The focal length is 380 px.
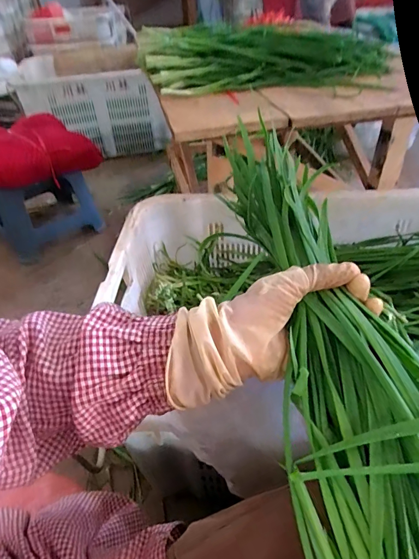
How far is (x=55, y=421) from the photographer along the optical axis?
26.9 cm

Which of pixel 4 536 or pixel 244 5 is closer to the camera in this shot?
pixel 4 536

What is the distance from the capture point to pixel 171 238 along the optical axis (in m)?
0.759

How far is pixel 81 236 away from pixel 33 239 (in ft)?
0.503

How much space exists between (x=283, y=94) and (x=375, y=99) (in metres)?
0.164

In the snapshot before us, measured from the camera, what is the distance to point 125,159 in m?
1.803

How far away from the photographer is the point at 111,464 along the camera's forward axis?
70.6 cm

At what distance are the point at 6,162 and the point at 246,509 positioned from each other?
1.037 meters

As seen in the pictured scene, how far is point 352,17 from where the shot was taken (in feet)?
4.859

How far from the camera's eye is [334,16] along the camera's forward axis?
1433 millimetres

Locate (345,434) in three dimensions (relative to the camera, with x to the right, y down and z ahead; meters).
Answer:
(0.082, 0.094, 0.228)

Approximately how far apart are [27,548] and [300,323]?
0.289m

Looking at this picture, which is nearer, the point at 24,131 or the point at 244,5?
the point at 24,131

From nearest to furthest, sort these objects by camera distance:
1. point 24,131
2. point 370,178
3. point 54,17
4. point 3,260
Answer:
1. point 370,178
2. point 24,131
3. point 3,260
4. point 54,17

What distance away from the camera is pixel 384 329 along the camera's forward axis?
0.265 m

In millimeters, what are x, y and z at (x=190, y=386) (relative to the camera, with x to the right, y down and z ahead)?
(-13, 70, 246)

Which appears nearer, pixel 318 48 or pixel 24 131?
pixel 318 48

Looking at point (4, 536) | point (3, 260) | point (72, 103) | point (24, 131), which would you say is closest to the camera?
point (4, 536)

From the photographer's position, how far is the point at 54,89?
4.975ft

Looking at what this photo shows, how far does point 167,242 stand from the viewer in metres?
0.761

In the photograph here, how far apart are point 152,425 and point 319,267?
0.239 meters

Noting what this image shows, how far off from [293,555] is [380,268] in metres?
0.512

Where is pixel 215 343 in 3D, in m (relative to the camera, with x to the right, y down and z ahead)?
(0.004, 0.041, 0.245)
